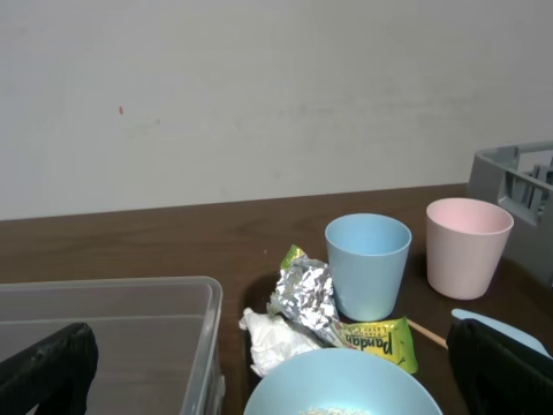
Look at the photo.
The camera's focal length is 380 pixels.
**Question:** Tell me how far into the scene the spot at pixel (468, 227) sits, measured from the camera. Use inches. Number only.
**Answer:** 15.2

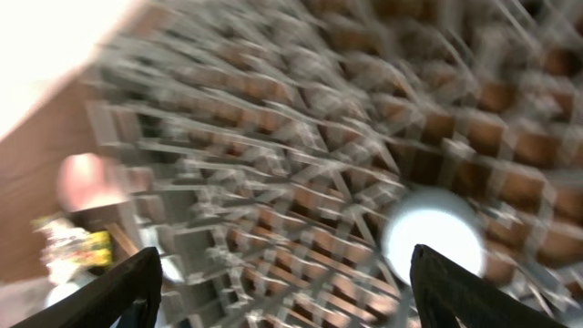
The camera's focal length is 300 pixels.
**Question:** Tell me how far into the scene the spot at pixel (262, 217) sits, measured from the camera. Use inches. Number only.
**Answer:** 14.3

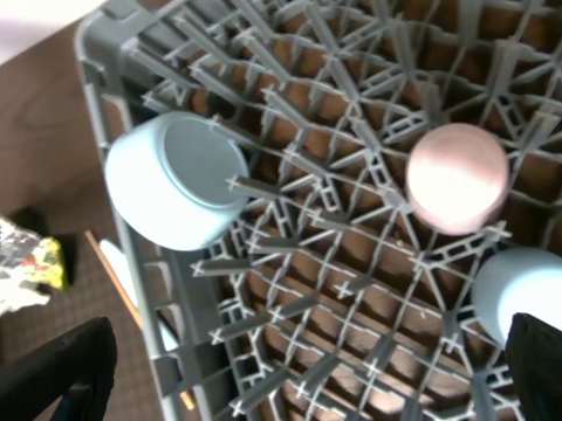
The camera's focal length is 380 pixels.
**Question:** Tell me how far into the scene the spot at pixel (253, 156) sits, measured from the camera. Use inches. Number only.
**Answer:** 15.0

